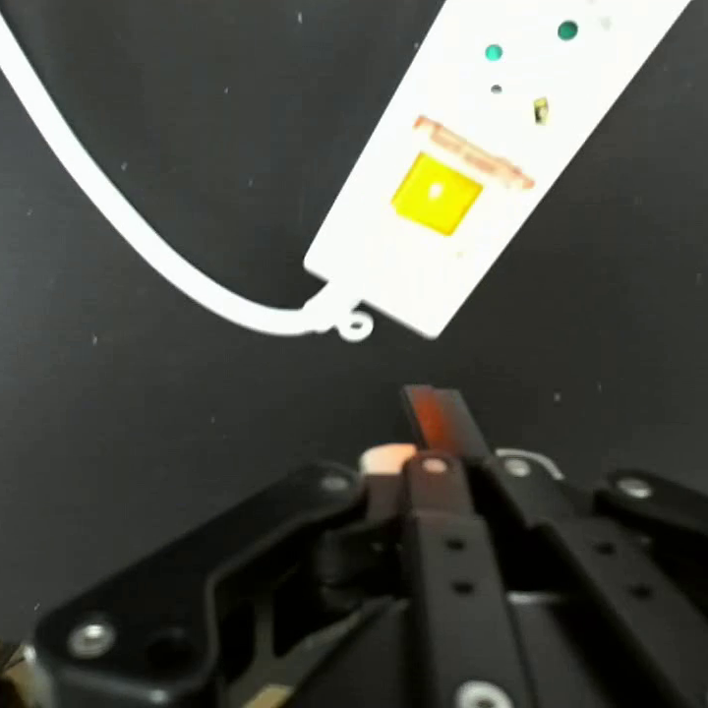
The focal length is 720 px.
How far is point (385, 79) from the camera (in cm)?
22.7
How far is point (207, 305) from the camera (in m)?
0.277
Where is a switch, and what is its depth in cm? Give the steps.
Pixel: (438, 195)
Opposite edges: (420, 225), (451, 168)
Size in the image = √((451 − 420)² + (225 − 168)²) = 65 px
Physical size ≈ 2.0 cm
Distance from the camera = focal length × physical size / size in the image = 720 × 2.0 / 65 = 22.2 cm
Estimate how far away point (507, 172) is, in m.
0.228
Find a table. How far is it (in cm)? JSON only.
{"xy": [65, 442], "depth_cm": 35.3}
